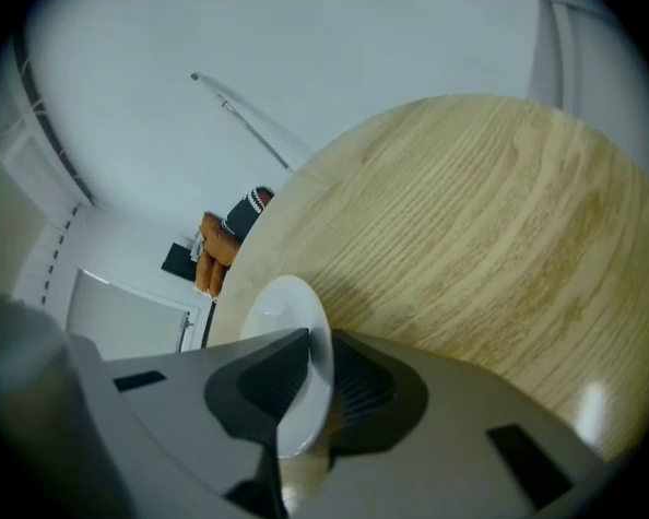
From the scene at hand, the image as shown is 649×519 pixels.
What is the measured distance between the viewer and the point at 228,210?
44.06 inches

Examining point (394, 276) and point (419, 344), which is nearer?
point (419, 344)

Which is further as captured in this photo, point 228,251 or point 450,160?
point 228,251

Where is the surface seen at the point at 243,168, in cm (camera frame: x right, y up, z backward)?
(-41.3, 45.6, -71.7)

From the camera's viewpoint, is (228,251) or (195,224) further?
(195,224)

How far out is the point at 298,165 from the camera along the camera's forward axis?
0.672 metres

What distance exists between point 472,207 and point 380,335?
93 mm

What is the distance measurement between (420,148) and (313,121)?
0.536 m

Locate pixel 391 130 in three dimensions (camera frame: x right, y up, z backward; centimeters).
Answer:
(7.8, 14.7, -15.1)

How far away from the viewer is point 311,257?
0.162 m

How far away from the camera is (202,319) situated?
2507 millimetres

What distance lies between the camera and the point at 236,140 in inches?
21.95

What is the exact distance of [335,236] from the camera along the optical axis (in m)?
0.150

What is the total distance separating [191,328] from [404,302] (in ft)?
11.521

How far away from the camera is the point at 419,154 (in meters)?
0.115

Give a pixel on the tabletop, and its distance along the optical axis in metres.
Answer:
(475,226), 0.072 metres

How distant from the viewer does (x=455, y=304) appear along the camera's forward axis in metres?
0.069

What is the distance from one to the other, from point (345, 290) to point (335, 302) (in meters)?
0.012

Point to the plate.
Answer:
(292, 325)
